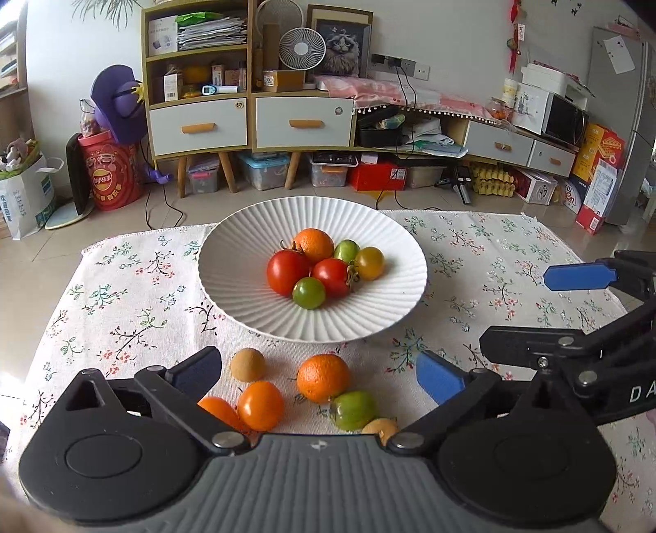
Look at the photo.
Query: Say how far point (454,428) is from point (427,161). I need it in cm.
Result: 133.7
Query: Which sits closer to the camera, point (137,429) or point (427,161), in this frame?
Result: point (137,429)
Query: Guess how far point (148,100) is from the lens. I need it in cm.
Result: 80.1
